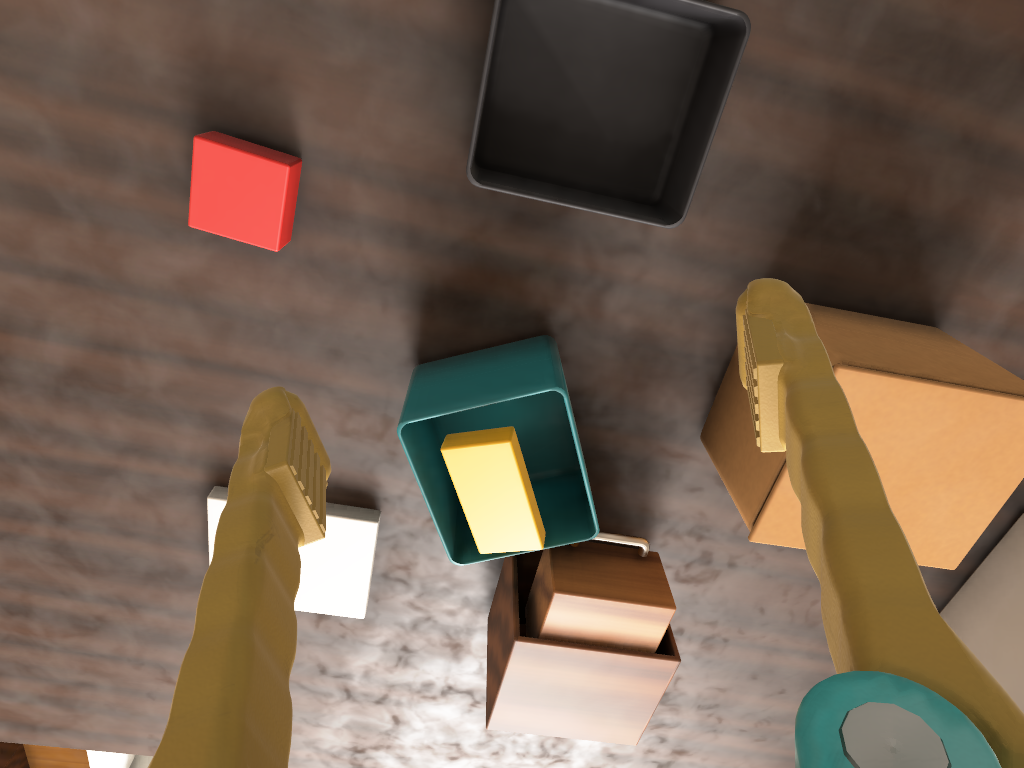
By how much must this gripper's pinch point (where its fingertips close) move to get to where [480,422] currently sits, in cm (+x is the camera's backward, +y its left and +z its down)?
(-33.3, 2.9, 3.3)

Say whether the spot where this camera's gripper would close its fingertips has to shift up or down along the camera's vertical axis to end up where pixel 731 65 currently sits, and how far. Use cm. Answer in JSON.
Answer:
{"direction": "up", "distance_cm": 18.0}

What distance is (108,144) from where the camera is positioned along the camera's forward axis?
1.317 feet

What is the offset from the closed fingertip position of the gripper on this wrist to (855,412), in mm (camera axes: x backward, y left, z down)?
(-188, -208, 18)

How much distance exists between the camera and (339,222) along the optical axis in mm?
429

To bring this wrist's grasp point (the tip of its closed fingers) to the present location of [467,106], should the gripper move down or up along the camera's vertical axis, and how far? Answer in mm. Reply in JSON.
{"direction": "up", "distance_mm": 183}

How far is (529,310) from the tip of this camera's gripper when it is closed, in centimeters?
29.4

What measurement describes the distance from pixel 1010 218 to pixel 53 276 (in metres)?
0.709

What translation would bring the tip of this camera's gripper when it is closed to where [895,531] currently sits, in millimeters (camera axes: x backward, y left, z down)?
(90, -53, 22)

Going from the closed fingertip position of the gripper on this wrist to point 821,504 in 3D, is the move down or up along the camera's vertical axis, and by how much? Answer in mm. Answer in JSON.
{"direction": "down", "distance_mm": 20}

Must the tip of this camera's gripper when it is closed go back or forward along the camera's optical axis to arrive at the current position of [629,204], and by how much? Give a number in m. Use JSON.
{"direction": "forward", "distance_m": 0.232}

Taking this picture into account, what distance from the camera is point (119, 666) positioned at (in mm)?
653

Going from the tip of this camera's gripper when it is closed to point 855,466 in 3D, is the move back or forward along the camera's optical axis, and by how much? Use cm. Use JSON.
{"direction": "back", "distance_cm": 7.7}

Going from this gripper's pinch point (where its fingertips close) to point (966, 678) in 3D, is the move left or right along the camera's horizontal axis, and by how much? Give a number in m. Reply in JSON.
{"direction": "right", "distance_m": 0.049}

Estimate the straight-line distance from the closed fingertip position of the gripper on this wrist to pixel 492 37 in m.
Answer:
0.240

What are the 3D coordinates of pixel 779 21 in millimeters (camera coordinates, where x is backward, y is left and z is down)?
(-376, -169, -228)

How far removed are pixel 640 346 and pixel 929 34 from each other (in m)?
0.272

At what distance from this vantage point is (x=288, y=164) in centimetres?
38.3

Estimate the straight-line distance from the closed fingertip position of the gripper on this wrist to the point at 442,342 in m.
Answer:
0.307

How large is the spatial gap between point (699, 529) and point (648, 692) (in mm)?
155
